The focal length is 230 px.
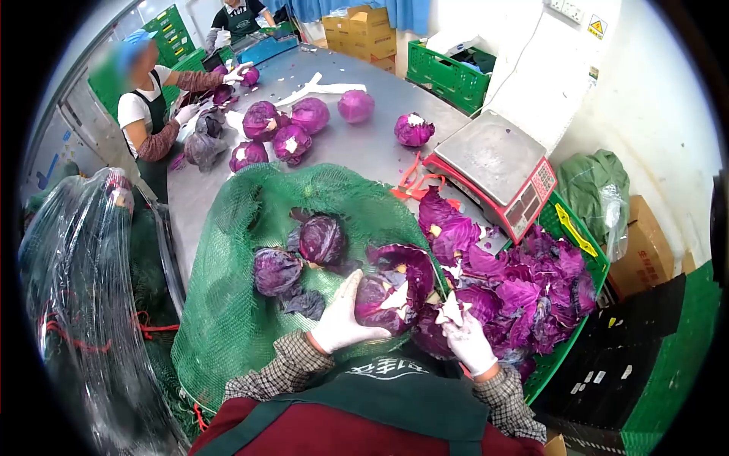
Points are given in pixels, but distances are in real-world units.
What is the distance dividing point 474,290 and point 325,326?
0.328m

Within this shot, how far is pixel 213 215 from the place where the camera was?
47.7cm

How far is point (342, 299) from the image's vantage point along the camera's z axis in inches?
14.91

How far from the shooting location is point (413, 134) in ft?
1.971

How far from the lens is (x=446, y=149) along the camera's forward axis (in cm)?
53.3

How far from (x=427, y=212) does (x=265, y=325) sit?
1.478ft

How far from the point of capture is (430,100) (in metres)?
0.774

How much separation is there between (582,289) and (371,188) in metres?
0.747

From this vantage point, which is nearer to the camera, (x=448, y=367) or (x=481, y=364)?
(x=481, y=364)

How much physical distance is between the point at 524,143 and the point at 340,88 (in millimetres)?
715

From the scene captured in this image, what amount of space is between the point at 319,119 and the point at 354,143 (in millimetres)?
138

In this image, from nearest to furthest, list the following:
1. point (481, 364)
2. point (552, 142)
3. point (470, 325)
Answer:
point (481, 364) → point (470, 325) → point (552, 142)

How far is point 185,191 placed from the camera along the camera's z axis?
69.5 centimetres

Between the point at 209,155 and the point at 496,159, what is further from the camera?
the point at 209,155

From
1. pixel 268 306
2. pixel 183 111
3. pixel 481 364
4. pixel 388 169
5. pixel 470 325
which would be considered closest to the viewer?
pixel 481 364

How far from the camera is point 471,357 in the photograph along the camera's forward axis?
310 mm

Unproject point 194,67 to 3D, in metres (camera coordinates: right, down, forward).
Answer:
(-1.405, -1.275, 1.067)

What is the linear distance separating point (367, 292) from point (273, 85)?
1.136 m

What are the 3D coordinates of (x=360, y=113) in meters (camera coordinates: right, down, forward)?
(-0.040, -0.362, 0.664)

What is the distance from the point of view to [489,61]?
3.698 feet

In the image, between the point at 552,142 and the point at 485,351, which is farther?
the point at 552,142

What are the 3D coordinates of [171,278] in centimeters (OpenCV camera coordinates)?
(-60.7, 14.8, 49.1)

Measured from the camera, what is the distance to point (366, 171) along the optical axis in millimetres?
650
